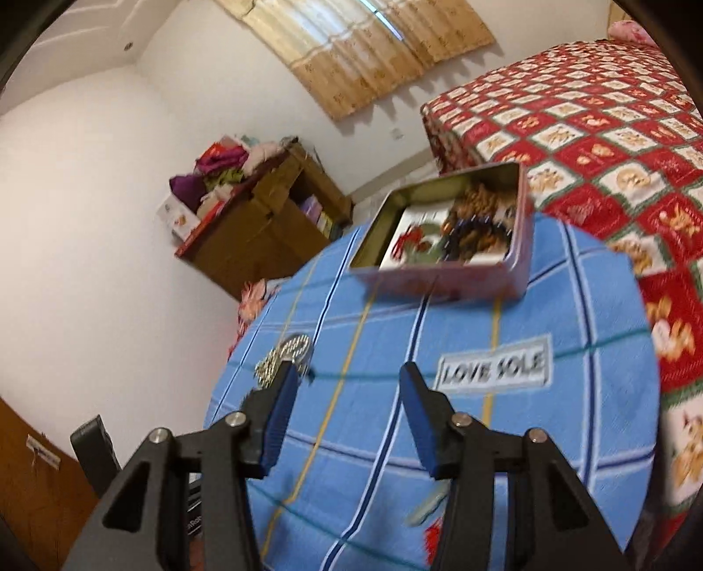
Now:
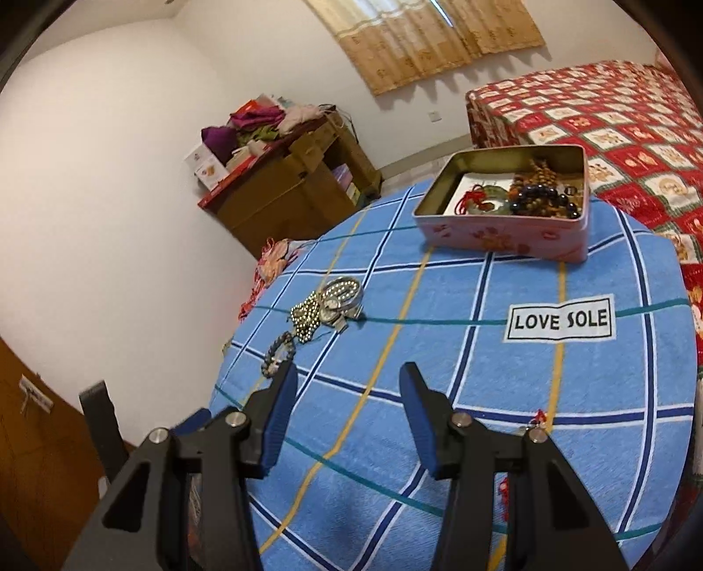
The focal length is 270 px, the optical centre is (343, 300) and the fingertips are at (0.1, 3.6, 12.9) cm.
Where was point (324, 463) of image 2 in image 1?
[284, 508]
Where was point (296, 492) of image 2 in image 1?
[266, 531]
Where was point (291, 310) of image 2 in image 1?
[256, 367]
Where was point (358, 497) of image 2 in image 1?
[309, 538]
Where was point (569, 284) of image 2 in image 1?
[503, 327]
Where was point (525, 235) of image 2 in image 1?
[454, 280]
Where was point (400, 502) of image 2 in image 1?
[341, 543]
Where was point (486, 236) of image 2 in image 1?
[417, 285]
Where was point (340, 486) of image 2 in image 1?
[297, 528]
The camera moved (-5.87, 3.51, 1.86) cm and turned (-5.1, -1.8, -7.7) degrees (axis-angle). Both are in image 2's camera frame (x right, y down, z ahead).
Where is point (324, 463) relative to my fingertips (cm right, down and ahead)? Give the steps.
Match in image 1: (284, 508)
Lens distortion: too large to triangulate
Estimated depth ≈ 19.9 cm
Right of the camera ≈ -1.6 cm
Down from the camera ≈ 13.9 cm
Offset = (right, down, depth) - fingertips = (-1.6, 13.9, 19.9) - (0.1, 3.6, 12.9) = (-1.7, 10.3, 7.0) cm
Between the fingers? no
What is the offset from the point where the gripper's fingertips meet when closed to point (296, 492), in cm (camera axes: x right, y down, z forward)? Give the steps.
Match in image 1: (266, 531)
Lens distortion: too large to triangulate
Estimated depth ≈ 18.7 cm
Right of the camera ≈ -4.1 cm
Down from the camera ≈ 16.6 cm
Offset = (right, down, depth) - fingertips = (-4.1, 16.6, 18.7) - (0.1, 3.6, 12.9) = (-4.2, 13.0, 5.8) cm
Between the fingers? no
